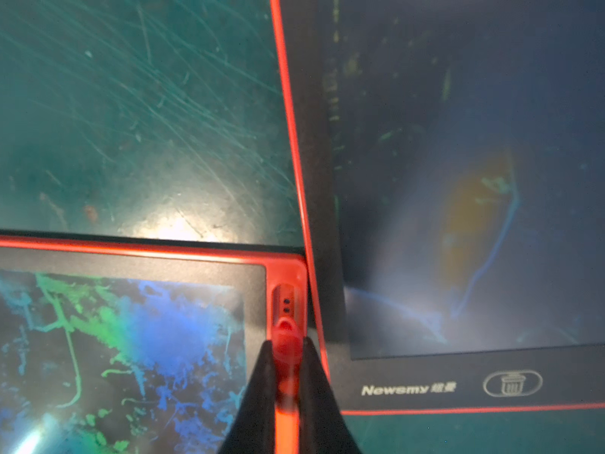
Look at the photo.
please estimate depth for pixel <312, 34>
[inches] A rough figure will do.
3 inches
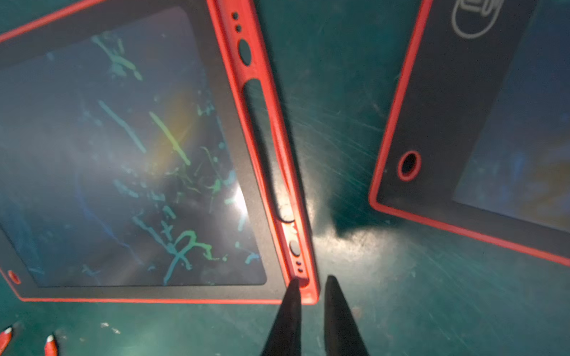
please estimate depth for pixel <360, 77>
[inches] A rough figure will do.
3 inches
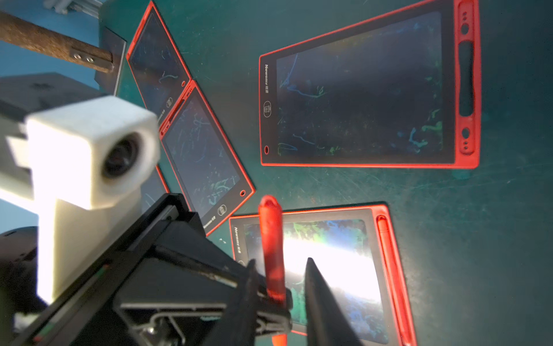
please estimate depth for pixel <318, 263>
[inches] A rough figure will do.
9 inches
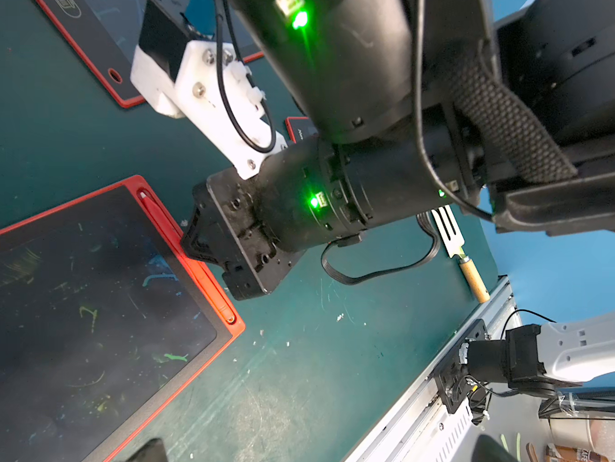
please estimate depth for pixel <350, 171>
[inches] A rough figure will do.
6 inches
